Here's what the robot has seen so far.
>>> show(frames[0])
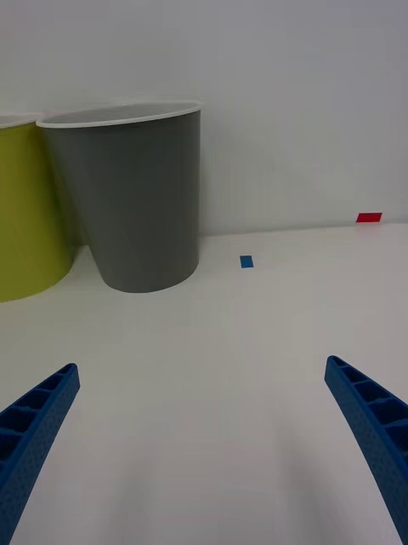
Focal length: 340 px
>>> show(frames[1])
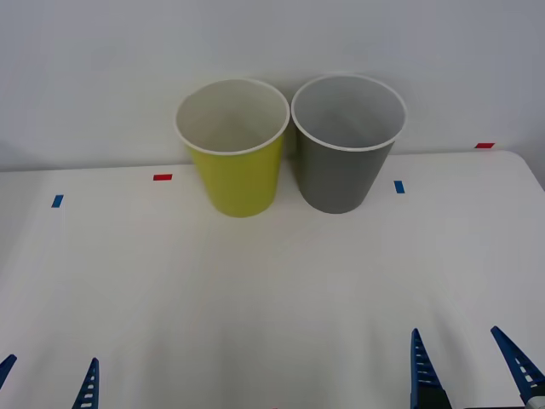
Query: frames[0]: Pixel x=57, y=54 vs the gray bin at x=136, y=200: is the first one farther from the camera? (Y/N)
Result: Y
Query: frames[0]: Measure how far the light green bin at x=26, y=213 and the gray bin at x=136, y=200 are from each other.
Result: 15.7cm
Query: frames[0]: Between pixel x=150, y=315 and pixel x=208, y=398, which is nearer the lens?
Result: Pixel x=208, y=398
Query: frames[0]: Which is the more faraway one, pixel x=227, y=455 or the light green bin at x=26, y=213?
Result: The light green bin at x=26, y=213
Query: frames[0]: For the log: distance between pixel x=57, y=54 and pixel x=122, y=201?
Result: 27.0cm
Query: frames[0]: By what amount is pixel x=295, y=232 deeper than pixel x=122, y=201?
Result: 21.7cm
